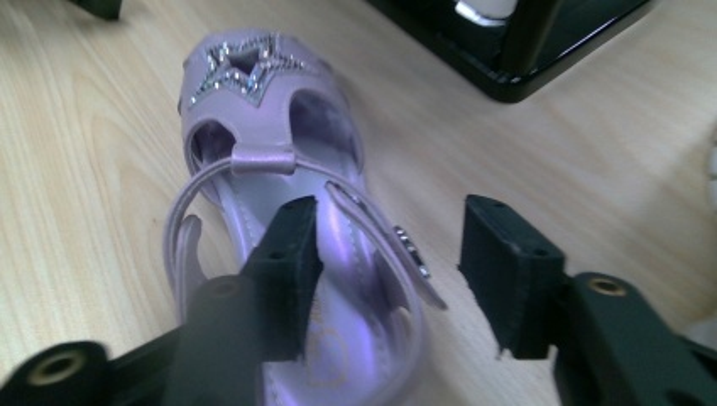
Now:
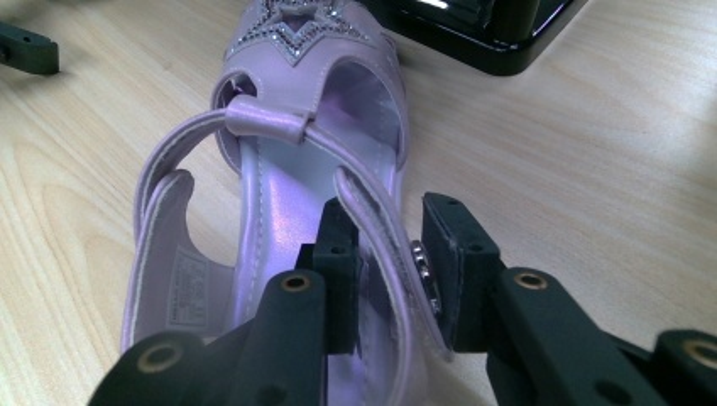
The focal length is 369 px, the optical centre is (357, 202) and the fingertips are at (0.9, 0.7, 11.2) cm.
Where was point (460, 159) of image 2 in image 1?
[444, 166]
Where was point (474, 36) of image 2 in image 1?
[483, 61]
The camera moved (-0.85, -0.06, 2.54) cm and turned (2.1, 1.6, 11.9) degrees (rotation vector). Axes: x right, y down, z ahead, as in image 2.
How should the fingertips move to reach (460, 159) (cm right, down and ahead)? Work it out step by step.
Same point in image 1: (444, 166)
Lens distortion: small
Corrected for the turn = (444, 166) rotated by (-2.1, -1.6, -11.9) degrees = (425, 164)
Parallax in x = 425 - 460 = -35 px
Pixels from centre = 425 - 357 = 68 px
Depth = (focal length * move right - pixels from centre * move ahead) / parallax = (369 * (-0.85) - 68 * 2.54) / (-35) = (-313.65 - 172.72) / (-35) = -486.37 / (-35) = 13.9 cm
Right of the camera = (x - centre x) * depth / focal length = (460 - 357) * 13.9 / 369 = 3.9 cm
Down from the camera = (y - centre y) * depth / focal length = (159 - 202) * 13.9 / 369 = -1.6 cm
Offset = (right, down, depth) - fingertips = (3.9, -1.6, 13.9) - (0.9, 0.7, 11.2) = (3.0, -2.3, 2.7) cm
Between the fingers? no
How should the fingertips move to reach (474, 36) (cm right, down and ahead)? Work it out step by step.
Same point in image 1: (483, 61)
Lens distortion: small
Corrected for the turn = (483, 61) rotated by (-2.1, -1.6, -11.9) degrees = (440, 56)
Parallax in x = 440 - 474 = -34 px
Pixels from centre = 440 - 357 = 83 px
Depth = (focal length * move right - pixels from centre * move ahead) / parallax = (369 * (-0.85) - 83 * 2.54) / (-34) = (-313.65 - 210.82) / (-34) = -524.47 / (-34) = 15.4 cm
Right of the camera = (x - centre x) * depth / focal length = (474 - 357) * 15.4 / 369 = 4.9 cm
Down from the camera = (y - centre y) * depth / focal length = (36 - 202) * 15.4 / 369 = -6.9 cm
Offset = (right, down, depth) - fingertips = (4.9, -6.9, 15.4) - (0.9, 0.7, 11.2) = (4.0, -7.6, 4.2) cm
Between the fingers? no
